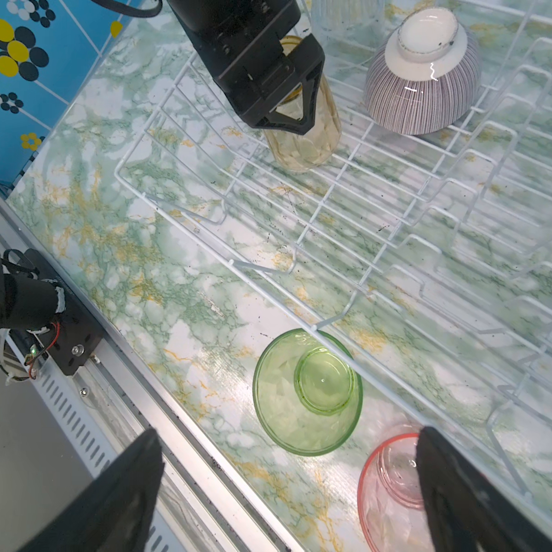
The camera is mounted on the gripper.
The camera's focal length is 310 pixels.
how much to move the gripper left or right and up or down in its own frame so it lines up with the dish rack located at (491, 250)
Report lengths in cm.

Right by 19.6 cm, then down by 3.1 cm

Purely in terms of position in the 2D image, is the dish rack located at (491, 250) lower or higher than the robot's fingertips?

Higher

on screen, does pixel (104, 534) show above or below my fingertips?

Below

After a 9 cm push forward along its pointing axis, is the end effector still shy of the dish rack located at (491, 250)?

Yes

